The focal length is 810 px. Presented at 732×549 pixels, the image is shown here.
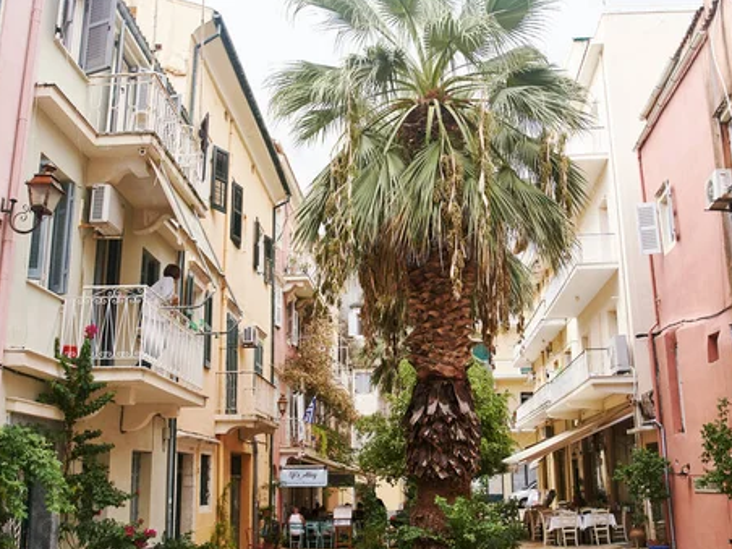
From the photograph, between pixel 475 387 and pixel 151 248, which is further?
pixel 475 387

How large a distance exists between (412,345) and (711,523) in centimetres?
800

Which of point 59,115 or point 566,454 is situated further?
point 566,454

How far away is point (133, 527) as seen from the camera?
399 inches

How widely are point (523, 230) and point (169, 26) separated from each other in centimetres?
896

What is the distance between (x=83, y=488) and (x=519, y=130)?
7790 mm

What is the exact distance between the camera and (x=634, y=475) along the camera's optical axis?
1722cm

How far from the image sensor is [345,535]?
25.9 m

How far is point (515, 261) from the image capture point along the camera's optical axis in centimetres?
1362

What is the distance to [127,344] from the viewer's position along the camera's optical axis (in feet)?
35.7

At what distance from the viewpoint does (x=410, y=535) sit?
10.2m

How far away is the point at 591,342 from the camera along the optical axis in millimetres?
25135

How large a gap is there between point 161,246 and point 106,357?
11.4 ft

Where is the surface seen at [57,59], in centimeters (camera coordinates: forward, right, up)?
(992, -372, 260)

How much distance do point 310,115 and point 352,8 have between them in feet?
5.51

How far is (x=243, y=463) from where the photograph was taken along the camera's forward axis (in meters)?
20.7

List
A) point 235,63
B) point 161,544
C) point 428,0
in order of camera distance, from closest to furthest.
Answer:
point 428,0, point 161,544, point 235,63

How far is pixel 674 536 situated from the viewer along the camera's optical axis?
1745cm

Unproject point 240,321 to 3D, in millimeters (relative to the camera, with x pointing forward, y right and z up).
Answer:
(19692, -3044, -1143)

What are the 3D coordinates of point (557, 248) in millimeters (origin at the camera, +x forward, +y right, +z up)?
(11431, 2723, 367)

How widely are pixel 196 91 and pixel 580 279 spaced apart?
11.9m

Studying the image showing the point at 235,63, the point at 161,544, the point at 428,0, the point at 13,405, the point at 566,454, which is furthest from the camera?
the point at 566,454

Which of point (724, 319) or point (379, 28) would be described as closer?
point (379, 28)
